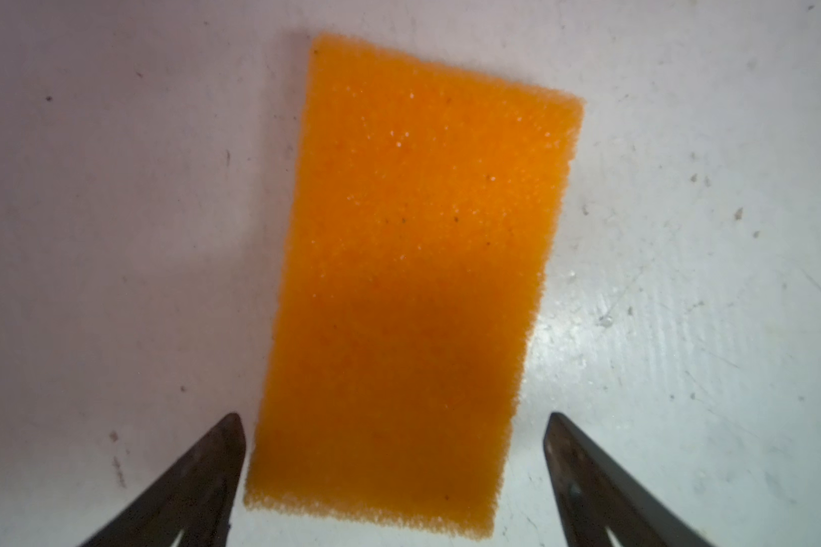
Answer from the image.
How far is the fingertip position from the orange sponge near (435,150)? Round it. Reply in plain English.
Around 3 inches to the orange sponge near (435,150).
